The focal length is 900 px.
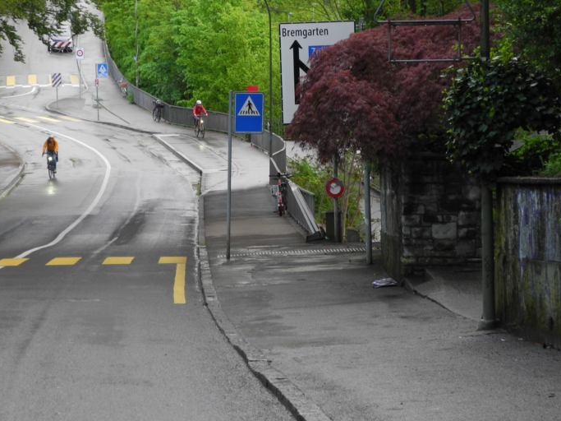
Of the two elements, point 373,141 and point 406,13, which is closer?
point 373,141

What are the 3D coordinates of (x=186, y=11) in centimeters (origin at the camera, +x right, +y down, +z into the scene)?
(-731, -1535, 6972)

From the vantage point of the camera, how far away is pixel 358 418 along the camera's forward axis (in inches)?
260

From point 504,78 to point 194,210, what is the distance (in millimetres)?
22470

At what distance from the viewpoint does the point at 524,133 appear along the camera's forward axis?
13.2 meters

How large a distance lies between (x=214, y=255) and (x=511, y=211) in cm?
1098

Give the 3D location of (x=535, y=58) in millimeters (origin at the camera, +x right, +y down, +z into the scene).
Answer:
(3125, -1855, 11081)

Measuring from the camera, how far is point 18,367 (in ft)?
27.9

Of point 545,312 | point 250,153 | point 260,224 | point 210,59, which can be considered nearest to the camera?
point 545,312

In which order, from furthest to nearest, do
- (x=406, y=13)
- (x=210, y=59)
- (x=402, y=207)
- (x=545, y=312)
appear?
(x=210, y=59) > (x=406, y=13) > (x=402, y=207) > (x=545, y=312)

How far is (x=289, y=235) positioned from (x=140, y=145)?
29942mm

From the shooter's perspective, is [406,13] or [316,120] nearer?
[316,120]

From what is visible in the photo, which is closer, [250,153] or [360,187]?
[360,187]

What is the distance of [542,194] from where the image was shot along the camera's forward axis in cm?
930

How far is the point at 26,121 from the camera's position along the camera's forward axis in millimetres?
63363

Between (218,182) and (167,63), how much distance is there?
1474 inches

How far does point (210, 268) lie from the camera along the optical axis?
17858 millimetres

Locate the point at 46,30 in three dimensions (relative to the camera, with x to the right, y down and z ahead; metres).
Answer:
(-9.70, -7.44, 37.25)

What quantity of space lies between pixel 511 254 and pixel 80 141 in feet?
150

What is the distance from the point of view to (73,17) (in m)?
38.4

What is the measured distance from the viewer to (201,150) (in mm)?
50040

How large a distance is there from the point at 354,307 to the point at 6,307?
4.84m

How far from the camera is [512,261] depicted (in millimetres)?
10098
